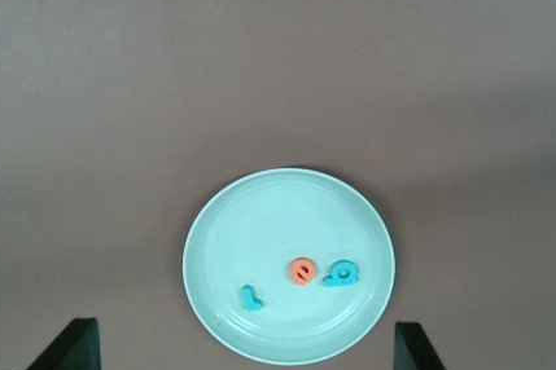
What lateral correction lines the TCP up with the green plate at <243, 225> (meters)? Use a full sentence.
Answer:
The lateral shift required before the jaws line up with the green plate at <243, 225> is 0.026 m to the left.
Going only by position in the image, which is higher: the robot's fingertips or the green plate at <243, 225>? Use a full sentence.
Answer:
In the image, the green plate at <243, 225> appears higher than the robot's fingertips.
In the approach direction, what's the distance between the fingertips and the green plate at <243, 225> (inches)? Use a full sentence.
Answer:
Looking down the gripper's axis, the fingertips are behind the green plate at <243, 225> by 12.3 in.
